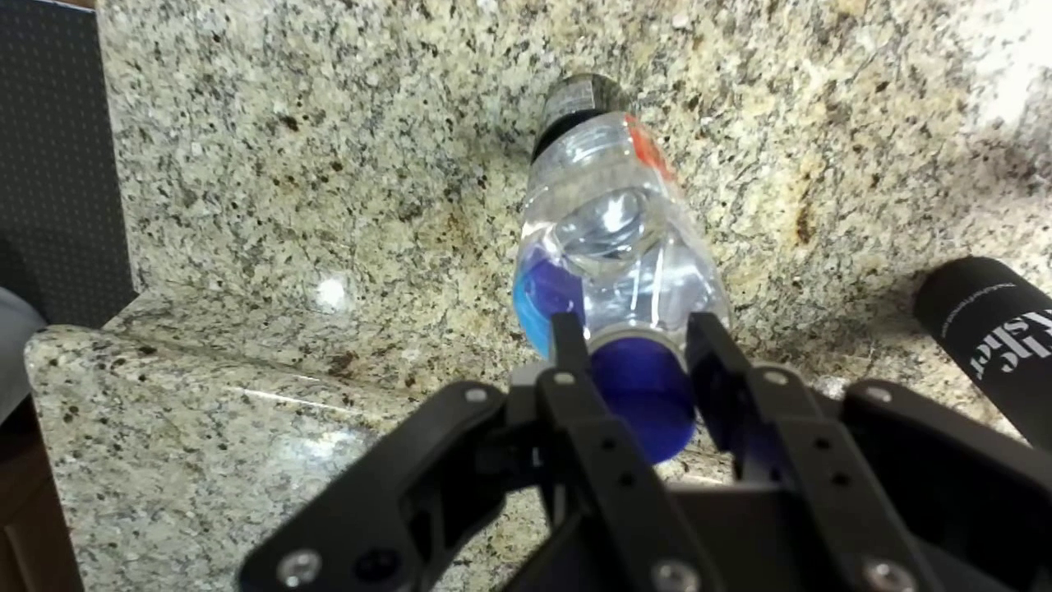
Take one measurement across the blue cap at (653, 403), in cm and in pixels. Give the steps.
Physical span ≈ 3.3 cm
Edge pixels: (617, 339), (680, 449)
Span in the image = √((680 − 617)² + (449 − 339)²) = 127 px
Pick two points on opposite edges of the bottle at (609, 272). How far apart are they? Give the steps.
Physical span ≈ 6.6 cm
Edge pixels: (518, 317), (699, 230)
Span in the image = √((699 − 518)² + (317 − 230)²) = 201 px
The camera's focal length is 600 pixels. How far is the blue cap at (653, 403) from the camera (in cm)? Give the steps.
Distance from the camera = focal length × physical span ÷ span in the image = 600 × 3.3 ÷ 127 = 15.6 cm
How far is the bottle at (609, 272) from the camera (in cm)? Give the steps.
Distance from the camera = focal length × physical span ÷ span in the image = 600 × 6.6 ÷ 201 = 19.7 cm
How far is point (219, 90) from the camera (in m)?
0.418
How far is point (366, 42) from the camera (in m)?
0.397
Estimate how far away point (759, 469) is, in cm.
11.6
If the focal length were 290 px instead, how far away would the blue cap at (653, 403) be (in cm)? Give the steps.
Distance from the camera = focal length × physical span ÷ span in the image = 290 × 3.3 ÷ 127 = 7.5 cm
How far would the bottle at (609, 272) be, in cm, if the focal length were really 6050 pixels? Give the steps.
Distance from the camera = focal length × physical span ÷ span in the image = 6050 × 6.6 ÷ 201 = 198.7 cm
